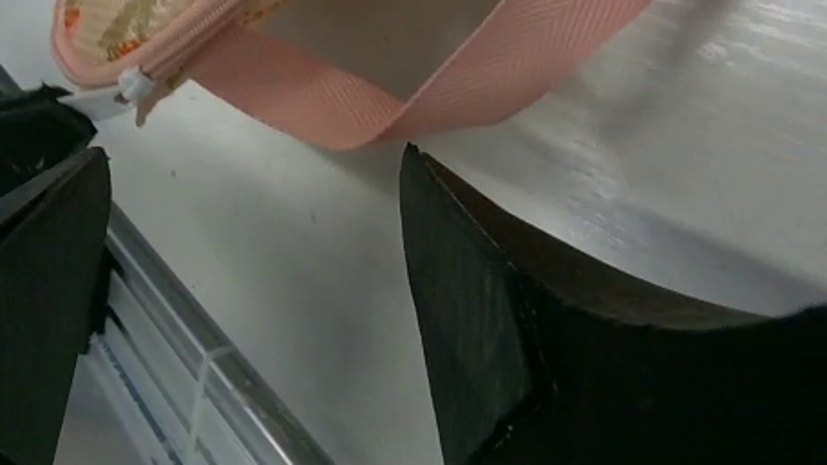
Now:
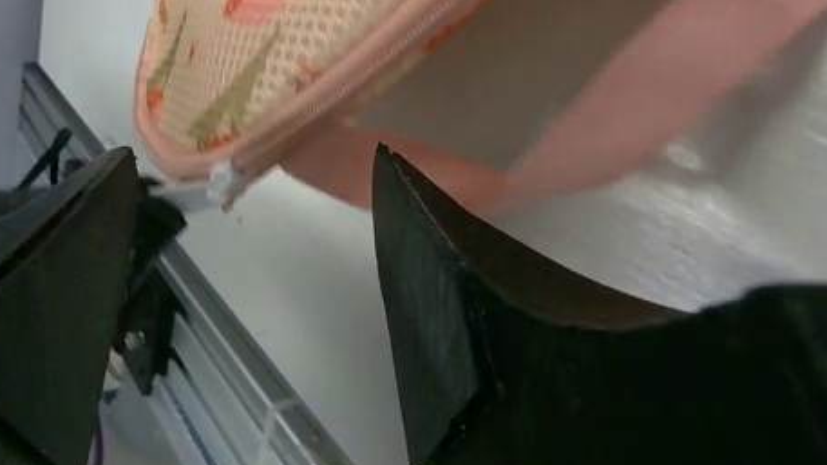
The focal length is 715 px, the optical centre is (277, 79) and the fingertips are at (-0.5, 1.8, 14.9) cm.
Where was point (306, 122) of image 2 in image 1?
[210, 21]
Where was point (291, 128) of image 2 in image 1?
[195, 29]
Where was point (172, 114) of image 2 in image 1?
[86, 29]
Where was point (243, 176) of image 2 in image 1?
[151, 82]
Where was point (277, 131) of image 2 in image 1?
[182, 32]
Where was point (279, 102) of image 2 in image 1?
[183, 3]
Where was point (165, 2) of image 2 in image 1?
out of view
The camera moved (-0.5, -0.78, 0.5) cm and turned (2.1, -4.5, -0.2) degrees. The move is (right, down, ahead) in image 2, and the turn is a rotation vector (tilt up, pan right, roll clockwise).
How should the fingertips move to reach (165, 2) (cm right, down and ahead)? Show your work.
Same point in image 1: out of view, so can't triangulate
Estimated depth ≈ 18.7 cm
Right of the camera = (x − centre x) × depth / focal length = (165 − 277) × 18.7 / 715 = -2.9 cm
Down from the camera = (y − centre y) × depth / focal length = (2 − 79) × 18.7 / 715 = -2.0 cm
From the fingertips = (right, down, depth) − fingertips = (-2.9, -2.0, 18.7) − (-0.5, 1.8, 14.9) = (-2.4, -3.8, 3.8) cm
Between the fingers? no
